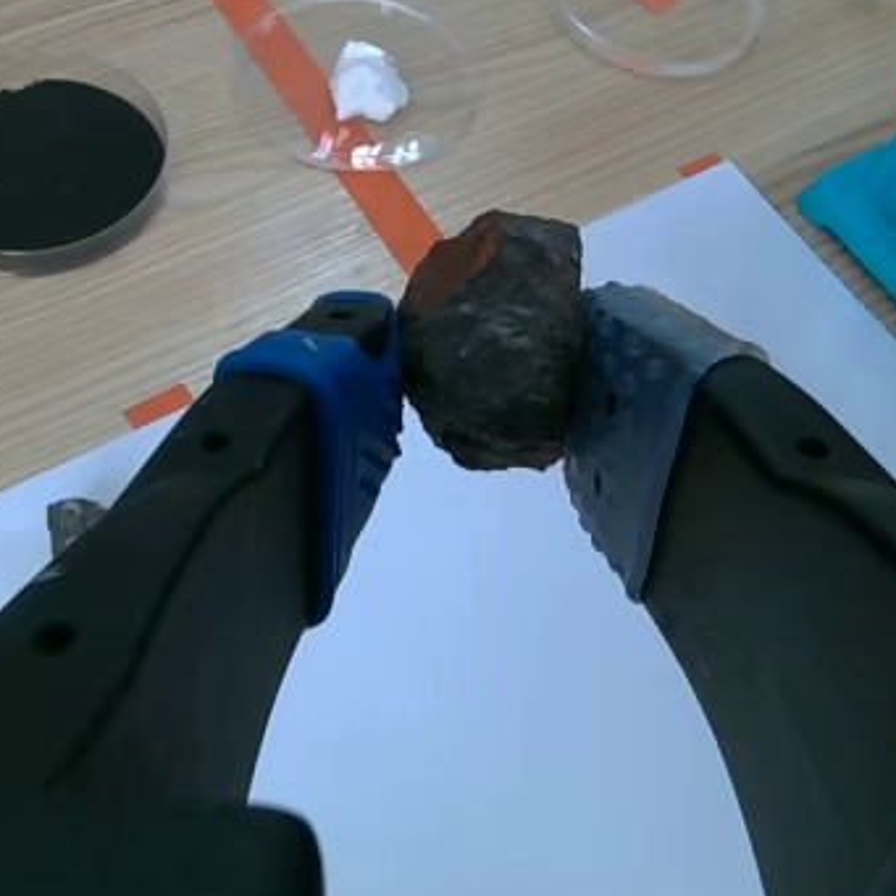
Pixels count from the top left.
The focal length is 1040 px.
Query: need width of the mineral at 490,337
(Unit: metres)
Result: 0.022m
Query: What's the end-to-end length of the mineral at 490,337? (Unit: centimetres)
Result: 3.4cm
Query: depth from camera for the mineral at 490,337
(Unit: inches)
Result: 5.0in
